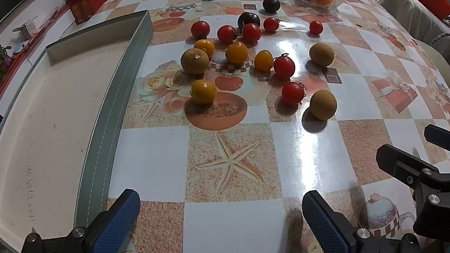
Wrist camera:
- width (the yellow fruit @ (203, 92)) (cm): 2.1
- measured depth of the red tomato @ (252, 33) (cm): 19.4
